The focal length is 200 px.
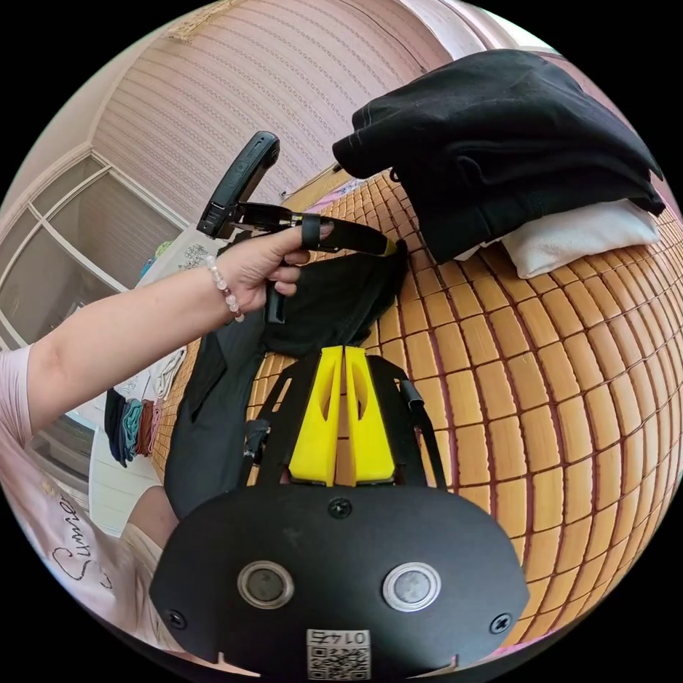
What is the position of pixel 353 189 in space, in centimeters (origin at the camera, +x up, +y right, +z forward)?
(43.0, 3.4, 49.2)

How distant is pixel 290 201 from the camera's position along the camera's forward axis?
43.53 inches

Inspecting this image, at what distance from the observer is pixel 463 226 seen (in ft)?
0.34

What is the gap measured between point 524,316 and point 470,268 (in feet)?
0.23

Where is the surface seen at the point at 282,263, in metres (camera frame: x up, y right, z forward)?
(0.078, -0.059, 0.191)

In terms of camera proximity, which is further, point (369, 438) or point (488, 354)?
point (488, 354)

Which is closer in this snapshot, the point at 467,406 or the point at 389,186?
the point at 467,406

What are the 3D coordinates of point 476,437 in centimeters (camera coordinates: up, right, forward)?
(-5.8, 8.3, 10.1)

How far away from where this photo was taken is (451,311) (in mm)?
154

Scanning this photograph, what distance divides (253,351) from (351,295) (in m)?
0.19

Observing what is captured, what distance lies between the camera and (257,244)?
0.17 metres

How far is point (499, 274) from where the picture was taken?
139mm

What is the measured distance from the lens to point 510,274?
13.2 centimetres

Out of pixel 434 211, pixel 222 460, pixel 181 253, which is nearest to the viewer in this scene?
pixel 434 211

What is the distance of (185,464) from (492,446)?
0.51 m

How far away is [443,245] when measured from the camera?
11.7 cm

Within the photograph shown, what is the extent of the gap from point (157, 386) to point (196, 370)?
17.75 inches

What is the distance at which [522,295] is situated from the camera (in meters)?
0.12

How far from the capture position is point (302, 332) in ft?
0.85

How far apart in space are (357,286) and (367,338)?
0.08 metres

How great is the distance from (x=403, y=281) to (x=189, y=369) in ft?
2.40

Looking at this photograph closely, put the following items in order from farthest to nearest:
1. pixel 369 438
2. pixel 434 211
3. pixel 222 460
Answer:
pixel 222 460 > pixel 434 211 > pixel 369 438
